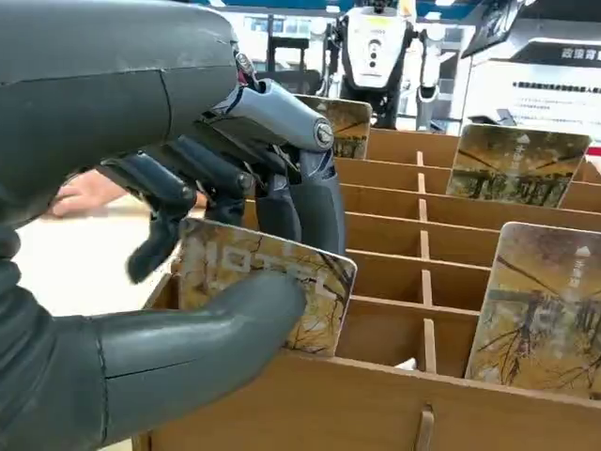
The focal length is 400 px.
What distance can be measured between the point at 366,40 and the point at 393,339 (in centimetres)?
169.4

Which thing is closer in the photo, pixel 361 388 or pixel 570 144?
pixel 361 388

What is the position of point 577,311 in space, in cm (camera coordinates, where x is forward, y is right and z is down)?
(12.5, 8.8, 2.7)

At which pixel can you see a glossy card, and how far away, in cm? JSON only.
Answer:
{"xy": [313, 315], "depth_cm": 11.7}

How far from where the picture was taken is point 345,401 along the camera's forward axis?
12.0 centimetres

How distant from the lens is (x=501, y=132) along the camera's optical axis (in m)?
0.17

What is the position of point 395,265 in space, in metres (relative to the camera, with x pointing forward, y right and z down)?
(0.154, 0.037, 0.015)

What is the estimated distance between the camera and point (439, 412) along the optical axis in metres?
0.12

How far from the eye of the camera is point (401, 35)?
62.95 inches

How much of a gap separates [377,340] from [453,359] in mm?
27

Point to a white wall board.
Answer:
(555,79)

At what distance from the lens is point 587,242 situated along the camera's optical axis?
0.12 metres

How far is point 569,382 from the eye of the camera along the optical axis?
0.13 m

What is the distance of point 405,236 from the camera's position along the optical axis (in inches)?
6.82

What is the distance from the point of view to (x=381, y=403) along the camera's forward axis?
0.388ft

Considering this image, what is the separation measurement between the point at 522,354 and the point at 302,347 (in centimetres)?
7.4

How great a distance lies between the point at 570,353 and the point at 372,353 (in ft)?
0.21

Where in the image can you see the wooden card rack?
[423,283]

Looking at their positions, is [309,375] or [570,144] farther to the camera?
[570,144]
